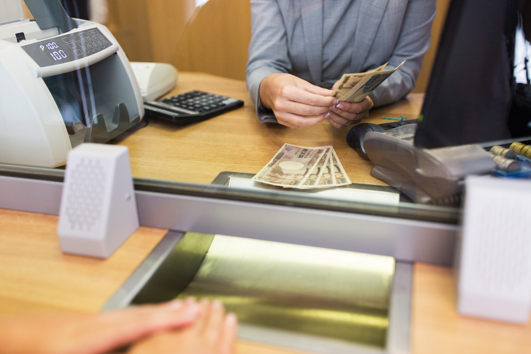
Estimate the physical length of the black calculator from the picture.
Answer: 18.4 centimeters
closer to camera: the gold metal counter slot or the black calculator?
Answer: The gold metal counter slot
